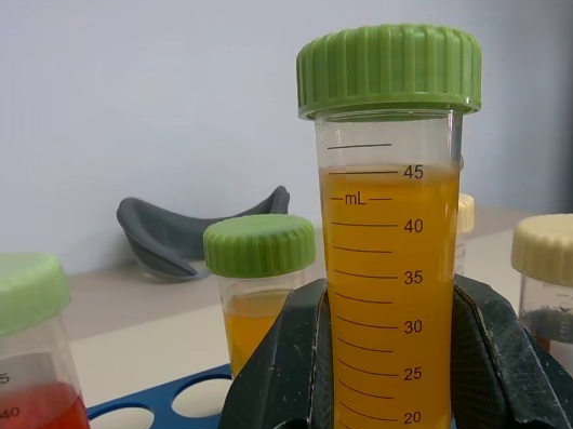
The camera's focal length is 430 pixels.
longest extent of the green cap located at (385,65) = 3.3 centimeters.
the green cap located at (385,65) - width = 1.3 centimeters.
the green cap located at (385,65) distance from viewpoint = 6.9 centimeters.
